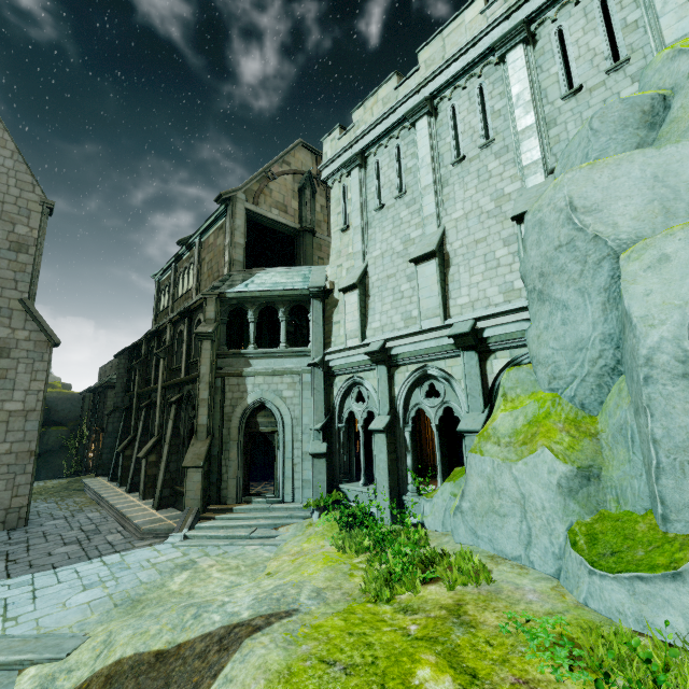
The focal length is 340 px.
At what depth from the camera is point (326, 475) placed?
12.8m

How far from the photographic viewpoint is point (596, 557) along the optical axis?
5.07 m

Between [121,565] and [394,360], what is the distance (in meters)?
9.98

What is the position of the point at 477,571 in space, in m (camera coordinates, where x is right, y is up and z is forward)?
(2.42, -4.13, 6.27)

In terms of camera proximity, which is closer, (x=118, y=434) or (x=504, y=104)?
(x=504, y=104)

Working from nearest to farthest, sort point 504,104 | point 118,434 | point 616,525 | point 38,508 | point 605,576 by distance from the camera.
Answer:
point 605,576
point 616,525
point 504,104
point 38,508
point 118,434

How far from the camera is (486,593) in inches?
216

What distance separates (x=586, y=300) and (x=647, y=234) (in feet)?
4.50

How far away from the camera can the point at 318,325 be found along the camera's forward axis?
14.2 meters

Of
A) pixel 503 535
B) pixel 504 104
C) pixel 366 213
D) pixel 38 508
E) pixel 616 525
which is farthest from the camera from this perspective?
pixel 38 508

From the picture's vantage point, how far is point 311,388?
45.2 feet

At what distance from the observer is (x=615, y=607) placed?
468cm

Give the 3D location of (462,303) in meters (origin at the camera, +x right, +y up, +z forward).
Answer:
(3.46, 1.22, 10.12)

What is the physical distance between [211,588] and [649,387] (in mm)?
9723

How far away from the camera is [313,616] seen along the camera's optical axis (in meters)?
5.61

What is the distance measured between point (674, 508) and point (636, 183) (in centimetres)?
535

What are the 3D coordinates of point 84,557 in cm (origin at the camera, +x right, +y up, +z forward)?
(-787, -644, 1043)

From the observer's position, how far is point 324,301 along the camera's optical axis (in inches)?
599

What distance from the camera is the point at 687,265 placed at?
4594 mm

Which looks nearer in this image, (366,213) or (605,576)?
(605,576)

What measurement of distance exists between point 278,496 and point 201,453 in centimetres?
336

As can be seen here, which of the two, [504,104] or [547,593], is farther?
[504,104]

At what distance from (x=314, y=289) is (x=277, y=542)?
9.23 meters
